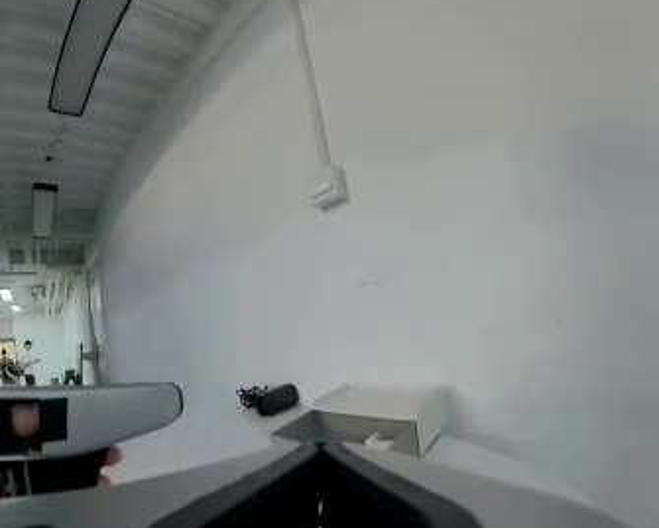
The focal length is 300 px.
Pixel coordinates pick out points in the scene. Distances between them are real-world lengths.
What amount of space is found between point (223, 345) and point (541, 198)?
3.576ft

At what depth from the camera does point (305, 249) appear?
82.2 centimetres

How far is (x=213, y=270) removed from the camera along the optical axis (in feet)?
3.727

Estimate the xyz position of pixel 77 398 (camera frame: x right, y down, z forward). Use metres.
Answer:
(-0.113, 0.059, 0.100)

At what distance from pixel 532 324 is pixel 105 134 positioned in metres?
2.841

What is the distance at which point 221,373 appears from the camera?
109.0cm

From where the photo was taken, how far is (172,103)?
157.0 cm

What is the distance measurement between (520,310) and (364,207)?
40.5 centimetres

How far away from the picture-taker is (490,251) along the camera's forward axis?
52.9cm

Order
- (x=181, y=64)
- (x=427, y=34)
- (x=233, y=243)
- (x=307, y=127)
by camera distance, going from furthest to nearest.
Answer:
1. (x=181, y=64)
2. (x=233, y=243)
3. (x=307, y=127)
4. (x=427, y=34)

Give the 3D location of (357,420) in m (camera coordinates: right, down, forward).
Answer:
(0.054, 0.293, 0.511)

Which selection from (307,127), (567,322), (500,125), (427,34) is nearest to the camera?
(567,322)

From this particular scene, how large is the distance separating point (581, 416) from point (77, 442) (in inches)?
26.25

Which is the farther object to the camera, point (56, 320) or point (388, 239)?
point (56, 320)

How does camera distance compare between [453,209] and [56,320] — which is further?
[56,320]

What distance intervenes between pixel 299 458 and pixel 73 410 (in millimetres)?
105

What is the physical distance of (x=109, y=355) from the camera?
8.275 ft

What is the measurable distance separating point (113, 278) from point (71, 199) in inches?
52.75

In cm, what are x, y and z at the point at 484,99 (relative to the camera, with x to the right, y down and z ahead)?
(31.6, -33.8, 53.7)

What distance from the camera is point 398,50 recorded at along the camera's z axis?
0.659m

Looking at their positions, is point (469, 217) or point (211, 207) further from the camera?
point (211, 207)

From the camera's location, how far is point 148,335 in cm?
165.9

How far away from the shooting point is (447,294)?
57.7 cm
